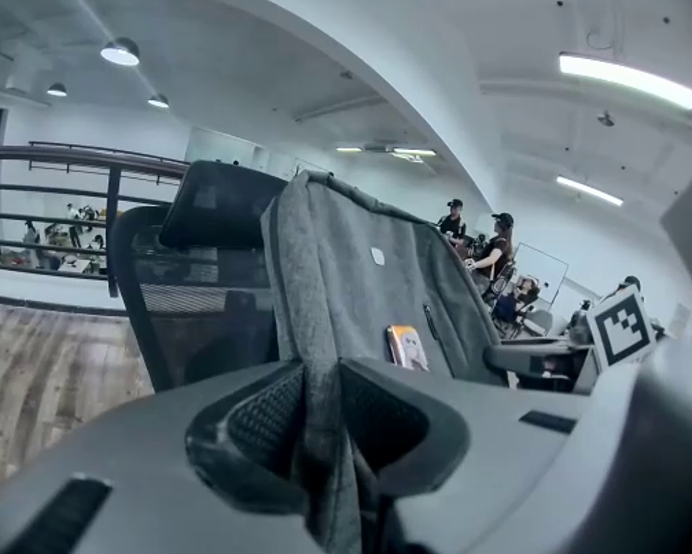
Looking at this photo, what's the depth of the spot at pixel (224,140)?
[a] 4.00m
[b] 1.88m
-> a
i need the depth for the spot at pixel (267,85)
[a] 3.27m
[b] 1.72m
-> a
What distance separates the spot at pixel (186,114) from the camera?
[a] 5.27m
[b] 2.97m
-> b
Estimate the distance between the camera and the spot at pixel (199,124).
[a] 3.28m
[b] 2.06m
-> a
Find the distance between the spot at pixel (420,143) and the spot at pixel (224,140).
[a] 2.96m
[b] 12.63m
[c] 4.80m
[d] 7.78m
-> c
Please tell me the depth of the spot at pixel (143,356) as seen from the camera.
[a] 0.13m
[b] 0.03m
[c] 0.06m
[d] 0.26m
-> d
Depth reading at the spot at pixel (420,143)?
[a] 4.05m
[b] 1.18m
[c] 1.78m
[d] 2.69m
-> a
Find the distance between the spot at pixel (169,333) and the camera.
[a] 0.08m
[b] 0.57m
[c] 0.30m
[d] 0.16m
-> c
